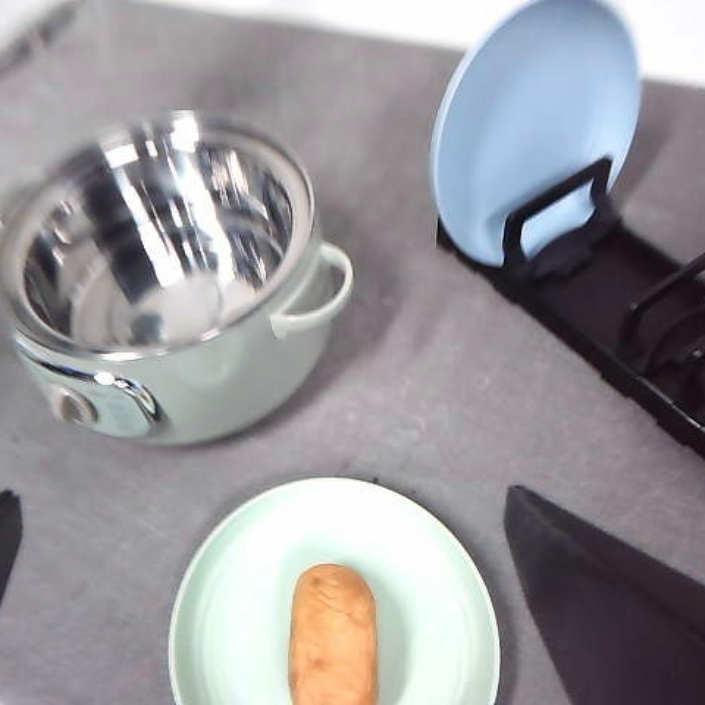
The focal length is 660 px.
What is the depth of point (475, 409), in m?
0.51
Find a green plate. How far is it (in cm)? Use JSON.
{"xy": [237, 588], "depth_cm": 44.7}
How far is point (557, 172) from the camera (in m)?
0.55
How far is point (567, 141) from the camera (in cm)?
54.7
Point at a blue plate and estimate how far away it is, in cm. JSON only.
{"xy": [533, 125], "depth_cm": 53.0}
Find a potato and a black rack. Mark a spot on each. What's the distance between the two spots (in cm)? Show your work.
Potato: at (334, 635), depth ≈ 37.8 cm
Black rack: at (604, 301), depth ≈ 53.2 cm
Difference in the image plane ≈ 30.6 cm
Depth difference = 53.2 - 37.8 = 15.4 cm
Straight-line distance = sqrt(difference in the image plane^2 + depth difference^2) = sqrt(30.6^2 + 15.4^2) = 34.3 cm
